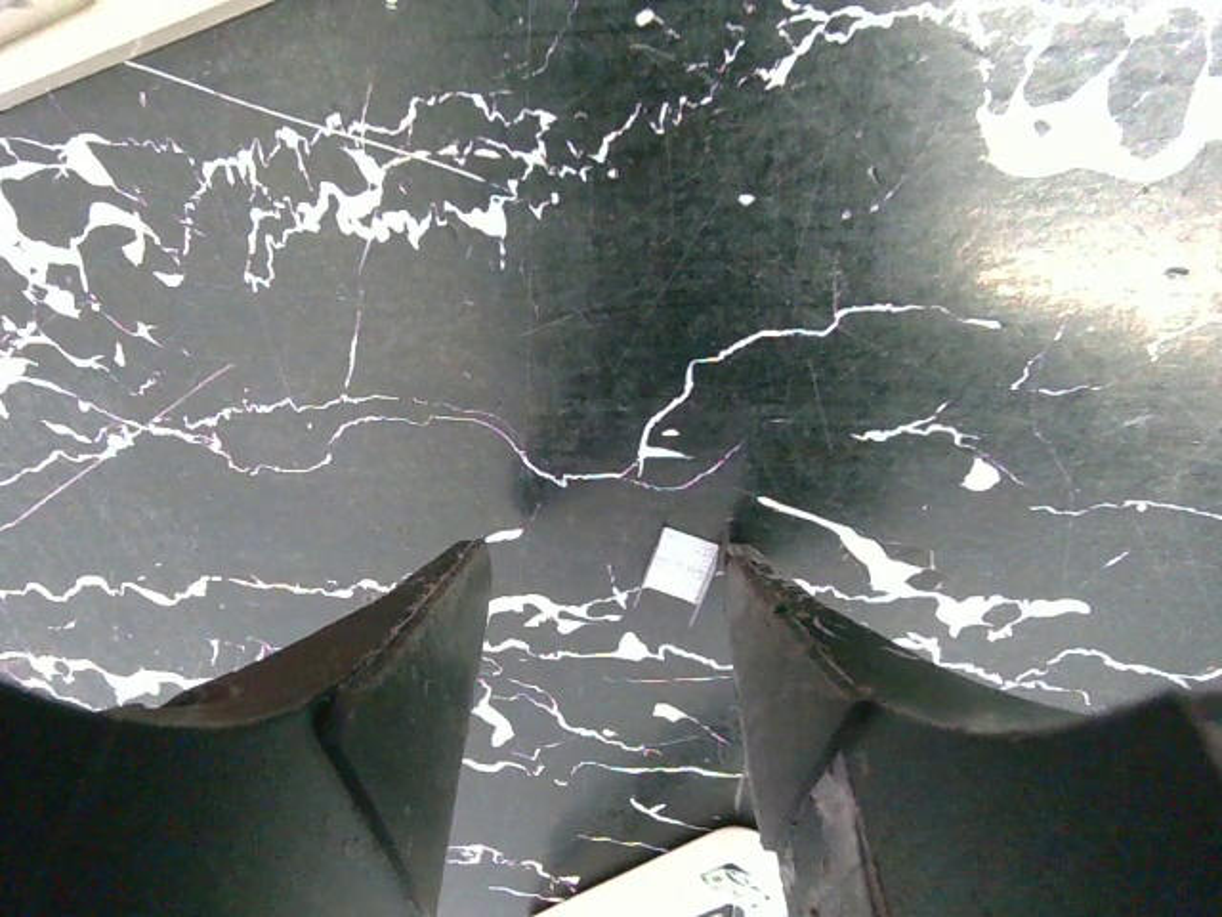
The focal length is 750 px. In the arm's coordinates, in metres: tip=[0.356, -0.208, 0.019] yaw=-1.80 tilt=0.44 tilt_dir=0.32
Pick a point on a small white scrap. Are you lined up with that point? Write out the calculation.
Small white scrap: at (682, 566)
Spot straight below the gripper: (614, 539)
Error right in the picture ≈ 0.014 m
Error up in the picture ≈ -0.005 m
Picture right, in the arm's axes = (cos(yaw), sin(yaw)) = (cos(-1.80), sin(-1.80)) = (-0.227, -0.974)
Picture up, in the arm's axes = (-sin(yaw), cos(yaw)) = (0.974, -0.227)
Move = error right · picture right + error up · picture up = 0.014 · (-0.227, -0.974) + (-0.005) · (0.974, -0.227) = (-0.008, -0.013) m
Target = tip + move = (0.356, -0.208) + (-0.008, -0.013) = (0.348, -0.221) m
Distance to move = √((-0.008)² + (-0.013)²) = 0.015 m
Lined up (within 0.02 m)? 0.015 < 0.02, so yes
